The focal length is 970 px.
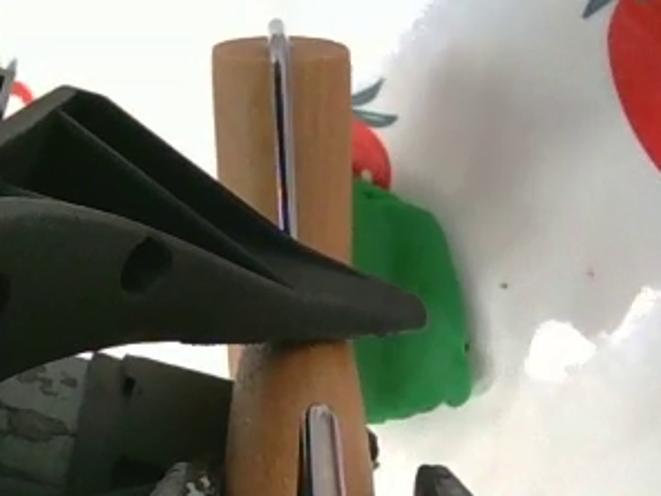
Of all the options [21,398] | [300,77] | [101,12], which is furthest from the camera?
[101,12]

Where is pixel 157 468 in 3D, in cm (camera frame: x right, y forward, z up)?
(-3.0, 16.4, -3.8)

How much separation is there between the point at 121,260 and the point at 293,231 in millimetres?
71

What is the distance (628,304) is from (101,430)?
0.126 m

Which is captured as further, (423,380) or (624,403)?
(423,380)

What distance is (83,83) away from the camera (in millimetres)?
328

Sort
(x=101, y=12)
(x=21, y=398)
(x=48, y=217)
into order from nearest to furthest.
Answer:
(x=48, y=217) → (x=21, y=398) → (x=101, y=12)

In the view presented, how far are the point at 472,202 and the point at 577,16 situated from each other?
0.167 ft

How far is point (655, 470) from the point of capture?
22.6 cm

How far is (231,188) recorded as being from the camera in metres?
0.201

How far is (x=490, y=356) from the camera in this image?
0.250 m

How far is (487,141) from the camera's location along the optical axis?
0.241m

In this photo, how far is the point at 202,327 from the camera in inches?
5.68

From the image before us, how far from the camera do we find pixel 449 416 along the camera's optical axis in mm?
260

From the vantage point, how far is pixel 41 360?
0.383 ft

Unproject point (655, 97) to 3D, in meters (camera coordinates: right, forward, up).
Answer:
(0.071, 0.215, 0.033)

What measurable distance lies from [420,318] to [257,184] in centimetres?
4.2

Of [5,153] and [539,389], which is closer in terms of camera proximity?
[5,153]

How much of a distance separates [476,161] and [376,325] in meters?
0.078

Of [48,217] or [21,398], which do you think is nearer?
[48,217]

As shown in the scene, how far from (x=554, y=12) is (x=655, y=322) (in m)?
0.075

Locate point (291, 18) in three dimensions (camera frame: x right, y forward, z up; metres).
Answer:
(-0.010, 0.272, 0.062)

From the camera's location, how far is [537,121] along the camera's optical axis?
23.3 centimetres
